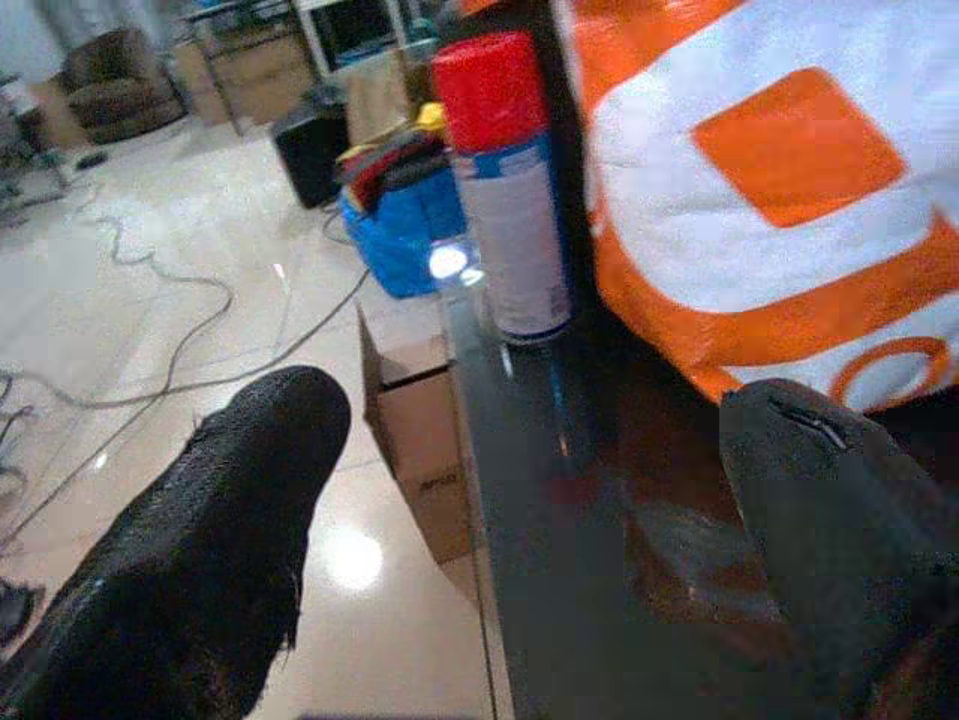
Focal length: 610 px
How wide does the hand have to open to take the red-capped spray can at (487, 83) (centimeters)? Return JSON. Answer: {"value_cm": 5.9}
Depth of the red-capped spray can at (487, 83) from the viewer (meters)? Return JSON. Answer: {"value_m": 0.335}
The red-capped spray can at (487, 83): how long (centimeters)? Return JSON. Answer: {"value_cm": 20.1}
